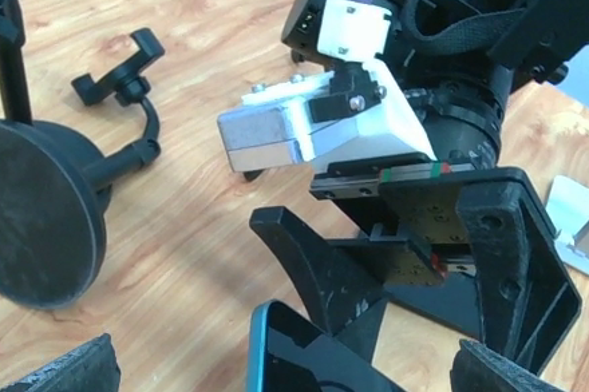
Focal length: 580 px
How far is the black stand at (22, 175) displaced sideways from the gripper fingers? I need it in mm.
From here, 143 mm left.
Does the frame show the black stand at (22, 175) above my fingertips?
Yes.
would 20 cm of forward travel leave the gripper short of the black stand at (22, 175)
No.
